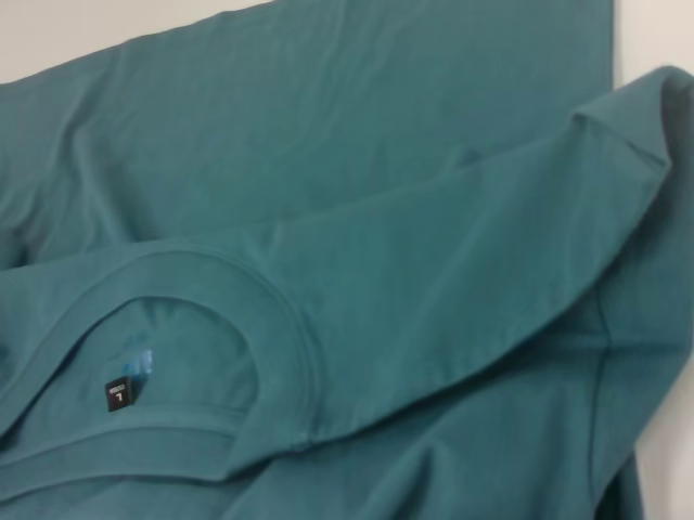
**Using depth, how far is the spot at pixel (331,346) from the spot at pixel (556,427)?
1. 4.0 centimetres
2. 6.2 centimetres
3. 9.5 centimetres**
3

**I need to know if the spot at pixel (409,413) is closer than 11 centimetres to the camera.
1. No
2. Yes**
1

**Find the distance between the spot at pixel (331,346) and the camera.
1. 18.3 centimetres
2. 27.4 centimetres**
2

**From this vantage point, how far off is the spot at pixel (222,441)?
1. 26.8 centimetres
2. 57.7 centimetres**
1

**Between the spot at pixel (459,150) and the spot at pixel (219,27), which is further from where the shot was taken?
1. the spot at pixel (459,150)
2. the spot at pixel (219,27)**
2

**Judging from the image, how far is the spot at pixel (459,150) from the spot at pixel (549,283)?
1. 7.7 centimetres
2. 12.2 centimetres**
2

**If I'm looking through this camera, how far away is the spot at pixel (549,283)?
1. 24.0 centimetres
2. 34.1 centimetres**
1

**Could you work out the distance between the spot at pixel (409,413) and the spot at pixel (219,27)?
1. 37.9 centimetres
2. 23.6 centimetres
3. 61.1 centimetres**
1

